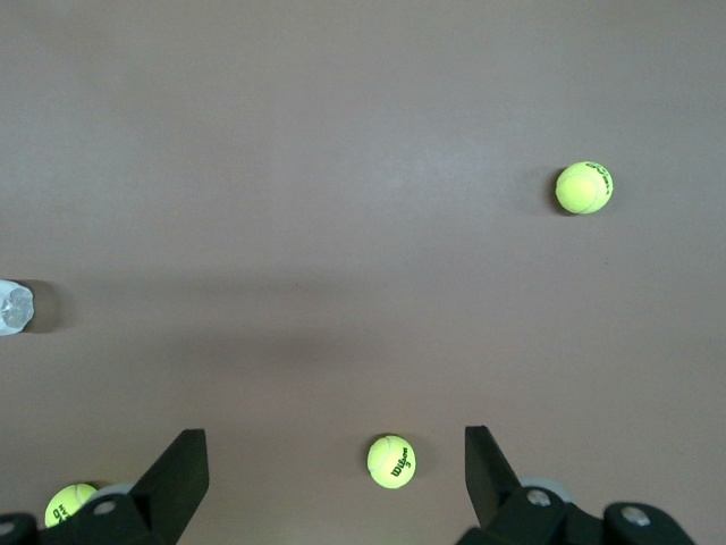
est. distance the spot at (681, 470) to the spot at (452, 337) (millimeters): 416
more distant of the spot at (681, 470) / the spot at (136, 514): spot at (681, 470)
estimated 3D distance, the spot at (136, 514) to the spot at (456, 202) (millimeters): 556
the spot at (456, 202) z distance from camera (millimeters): 605
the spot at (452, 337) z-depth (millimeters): 631
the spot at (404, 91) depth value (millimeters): 583
